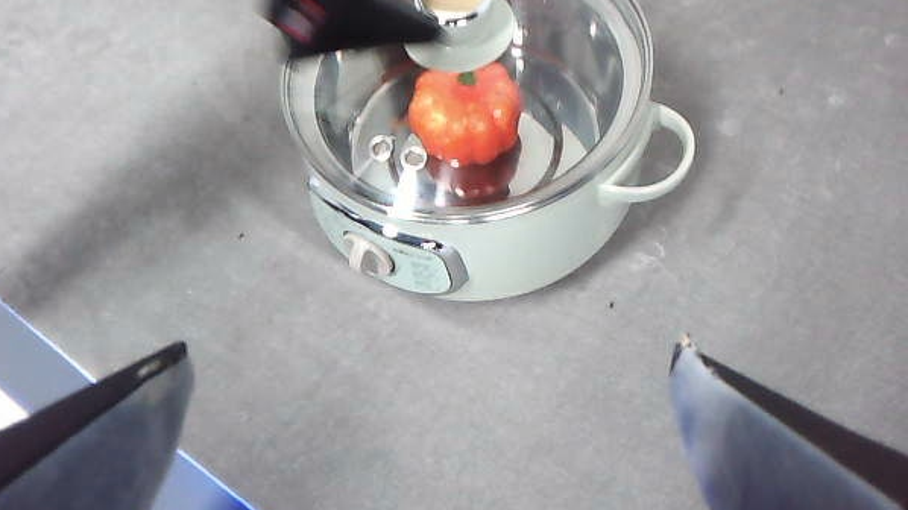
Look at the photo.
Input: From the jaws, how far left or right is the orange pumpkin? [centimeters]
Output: Lining my fingers up with the orange pumpkin takes a sideways move of 2 cm to the right.
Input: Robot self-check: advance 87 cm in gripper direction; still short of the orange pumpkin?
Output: no
